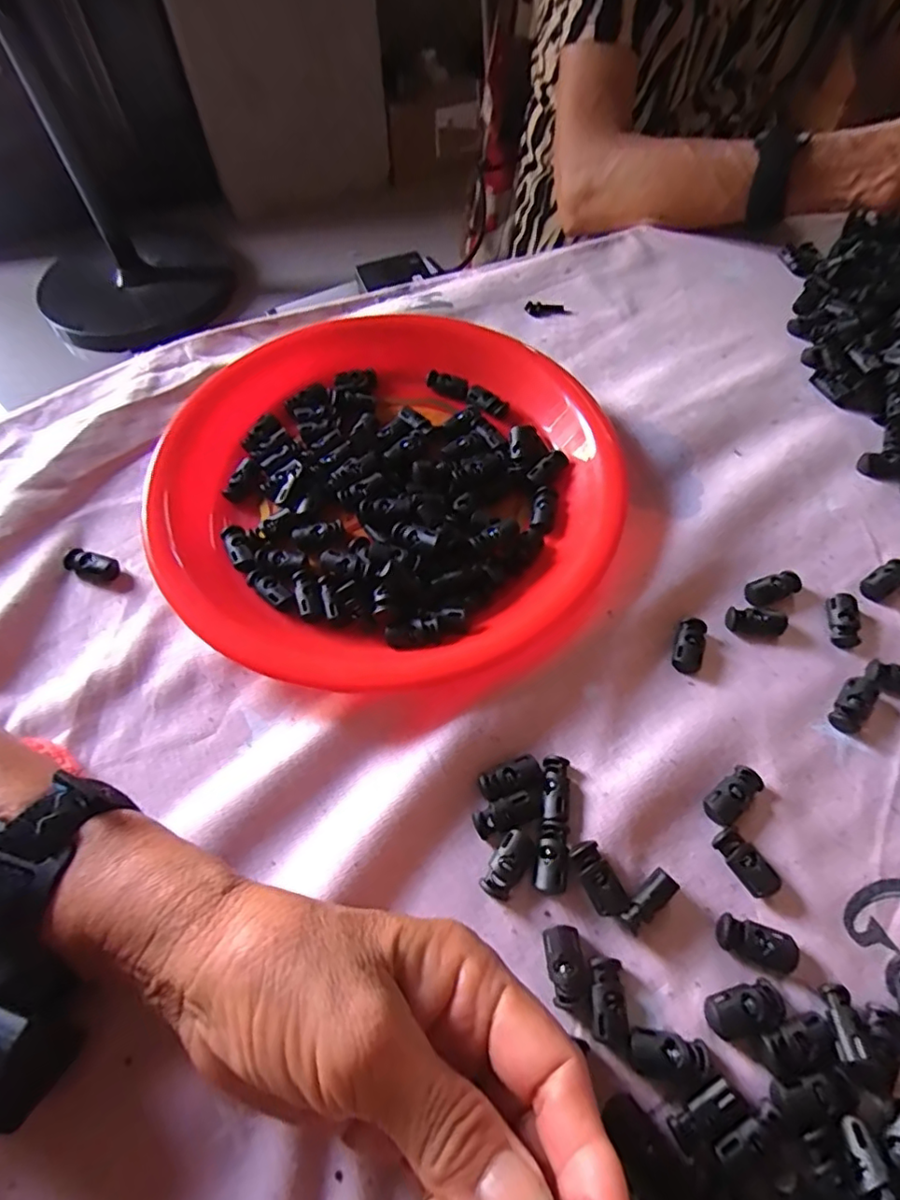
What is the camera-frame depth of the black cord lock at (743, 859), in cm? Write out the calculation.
Edges: (720, 832), (774, 895)
Physical span across the view ≈ 3.5 cm
Span in pixels = √((774 − 720)² + (895 − 832)²) = 83 px
Focal length ≈ 570 px
Depth = focal length × physical span ÷ span in pixels = 570 × 3.5 ÷ 83 = 24.0 cm
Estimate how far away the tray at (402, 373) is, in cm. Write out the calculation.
Edges: (142, 509), (626, 509)
Physical span across the view ≈ 27.7 cm
Span in pixels = 626 − 142 = 484 px
Depth = focal length × physical span ÷ span in pixels = 570 × 27.7 ÷ 484 = 32.6 cm
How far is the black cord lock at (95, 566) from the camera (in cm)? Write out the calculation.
Edges: (63, 559), (120, 576)
Physical span across the view ≈ 3.2 cm
Span in pixels = √((120 − 63)² + (576 − 559)²) = 59 px
Depth = focal length × physical span ÷ span in pixels = 570 × 3.2 ÷ 59 = 30.9 cm
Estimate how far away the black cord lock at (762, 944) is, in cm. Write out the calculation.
Edges: (715, 929), (799, 961)
Physical span across the view ≈ 3.6 cm
Span in pixels = √((799 − 715)² + (961 − 929)²) = 90 px
Depth = focal length × physical span ÷ span in pixels = 570 × 3.6 ÷ 90 = 22.8 cm
